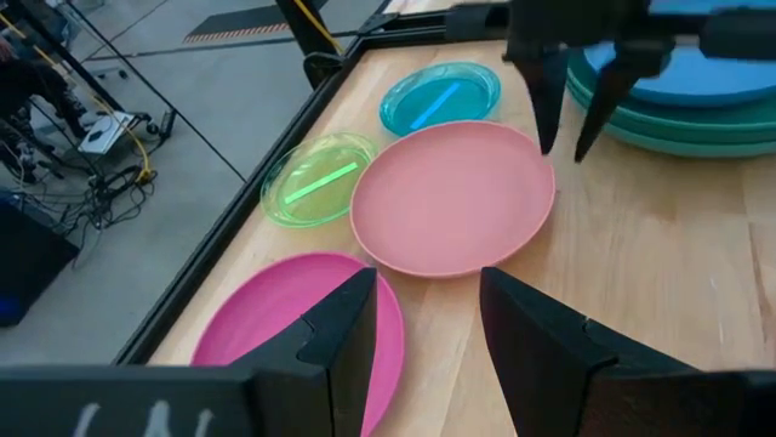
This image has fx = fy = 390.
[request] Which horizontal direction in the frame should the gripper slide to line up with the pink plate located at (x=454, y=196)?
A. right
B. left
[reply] A
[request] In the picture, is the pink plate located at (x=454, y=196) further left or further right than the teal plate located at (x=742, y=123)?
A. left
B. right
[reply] A
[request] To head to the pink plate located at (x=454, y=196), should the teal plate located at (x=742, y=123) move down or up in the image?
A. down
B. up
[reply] A
